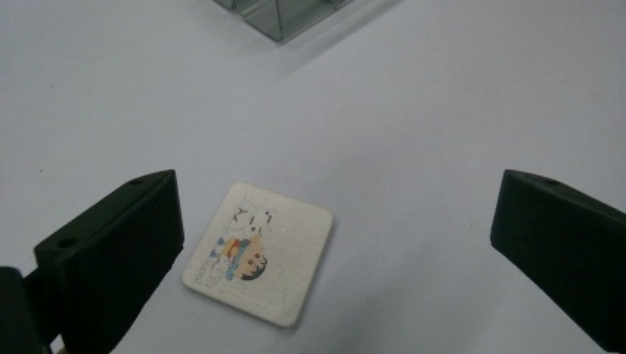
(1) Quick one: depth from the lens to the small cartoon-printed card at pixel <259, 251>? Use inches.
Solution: I'd estimate 6.0 in.
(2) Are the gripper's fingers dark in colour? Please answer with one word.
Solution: Yes
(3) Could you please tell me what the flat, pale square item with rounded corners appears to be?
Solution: It appears to be a small card or coaster with a cartoon printed on it.
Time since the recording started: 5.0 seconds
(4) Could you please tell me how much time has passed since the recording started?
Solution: 5.0 seconds have passed since the recording started.
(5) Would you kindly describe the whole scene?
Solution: A flat, off-white square with rounded corners and a colourful cartoon print lies on a plain white surface. Two dark gripper fingers reach in from the left and right edges. Part of a greyish, see-through object is visible at the top of the view.
